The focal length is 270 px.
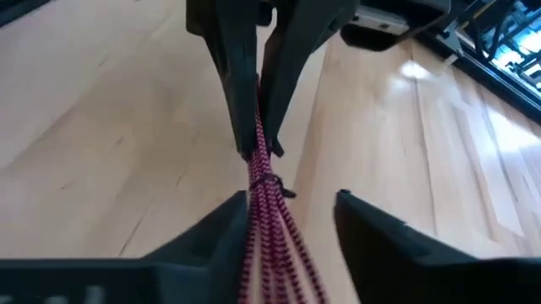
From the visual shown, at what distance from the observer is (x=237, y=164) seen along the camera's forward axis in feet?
0.555

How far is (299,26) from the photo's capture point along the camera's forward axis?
0.381 feet

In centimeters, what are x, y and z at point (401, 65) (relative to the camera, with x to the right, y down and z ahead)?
(17.2, -11.5, 35.4)

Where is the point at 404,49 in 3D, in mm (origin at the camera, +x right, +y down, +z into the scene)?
(194, -148, 387)

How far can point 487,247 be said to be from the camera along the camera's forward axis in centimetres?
24.4

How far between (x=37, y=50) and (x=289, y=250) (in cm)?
16.8

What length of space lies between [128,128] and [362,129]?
18.8cm

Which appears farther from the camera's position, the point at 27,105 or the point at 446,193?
the point at 446,193

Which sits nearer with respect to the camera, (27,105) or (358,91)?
(27,105)

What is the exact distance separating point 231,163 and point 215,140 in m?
0.017

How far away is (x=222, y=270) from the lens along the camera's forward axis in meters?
0.066

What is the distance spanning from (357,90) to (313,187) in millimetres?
135

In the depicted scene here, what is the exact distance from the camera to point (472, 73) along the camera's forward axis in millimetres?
465

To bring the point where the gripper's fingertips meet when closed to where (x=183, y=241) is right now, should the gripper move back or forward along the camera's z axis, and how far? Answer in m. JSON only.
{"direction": "back", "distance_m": 0.044}

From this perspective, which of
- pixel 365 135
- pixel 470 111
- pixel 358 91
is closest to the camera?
pixel 365 135

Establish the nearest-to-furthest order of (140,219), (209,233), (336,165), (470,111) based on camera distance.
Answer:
1. (209,233)
2. (140,219)
3. (336,165)
4. (470,111)

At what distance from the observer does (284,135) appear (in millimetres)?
199

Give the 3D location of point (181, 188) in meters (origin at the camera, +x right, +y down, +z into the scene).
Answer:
(-0.046, 0.019, 0.146)

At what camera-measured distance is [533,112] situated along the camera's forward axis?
51.0 cm

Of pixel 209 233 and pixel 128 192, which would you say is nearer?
pixel 209 233

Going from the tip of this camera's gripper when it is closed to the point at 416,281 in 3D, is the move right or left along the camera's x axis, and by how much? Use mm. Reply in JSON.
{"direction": "right", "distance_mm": 21}

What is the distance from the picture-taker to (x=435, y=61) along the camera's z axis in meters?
0.423

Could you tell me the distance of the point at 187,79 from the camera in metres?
0.183

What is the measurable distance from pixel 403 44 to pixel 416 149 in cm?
20.4

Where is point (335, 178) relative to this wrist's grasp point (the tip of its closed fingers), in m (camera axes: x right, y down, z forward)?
(0.038, 0.000, 0.092)

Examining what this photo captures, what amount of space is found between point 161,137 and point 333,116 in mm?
144

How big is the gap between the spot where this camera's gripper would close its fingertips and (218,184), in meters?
0.062
